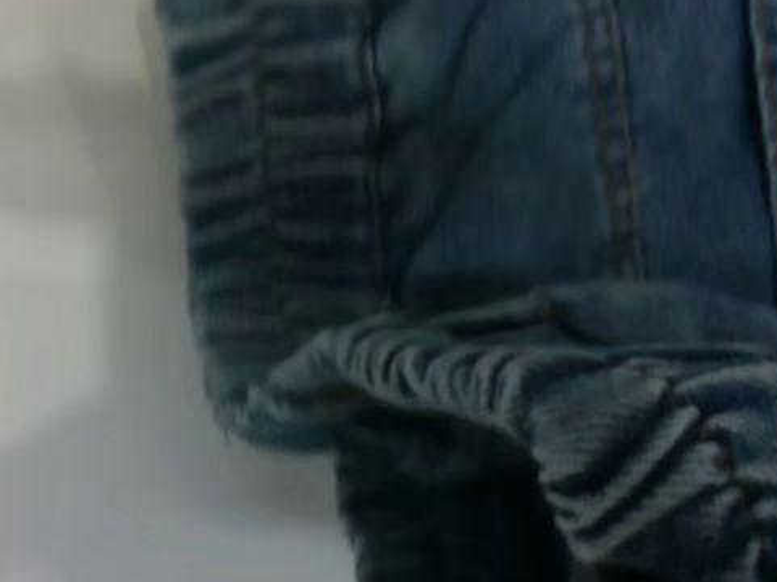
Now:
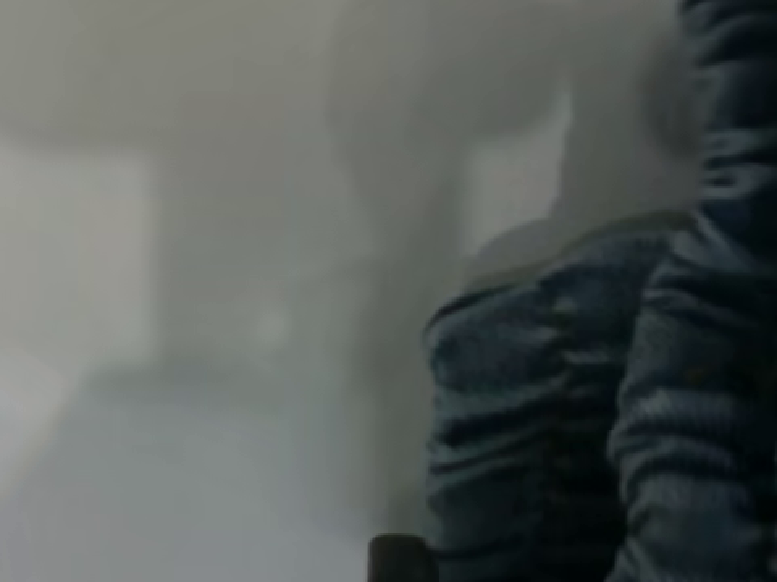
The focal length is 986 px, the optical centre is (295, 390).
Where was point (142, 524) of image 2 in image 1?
out of view
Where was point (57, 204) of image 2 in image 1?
out of view
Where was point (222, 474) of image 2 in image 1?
[31, 146]
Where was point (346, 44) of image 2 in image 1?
out of view
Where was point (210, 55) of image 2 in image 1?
out of view
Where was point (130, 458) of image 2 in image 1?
out of view
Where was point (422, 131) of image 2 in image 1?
out of view
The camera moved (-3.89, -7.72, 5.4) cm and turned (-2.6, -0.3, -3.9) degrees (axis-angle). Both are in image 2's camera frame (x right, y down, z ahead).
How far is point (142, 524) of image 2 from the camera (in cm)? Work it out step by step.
In image 1: out of view, so can't triangulate
Estimated depth ≈ 15.1 cm
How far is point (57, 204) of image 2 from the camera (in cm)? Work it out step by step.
In image 1: out of view, so can't triangulate
Estimated depth ≈ 14.3 cm
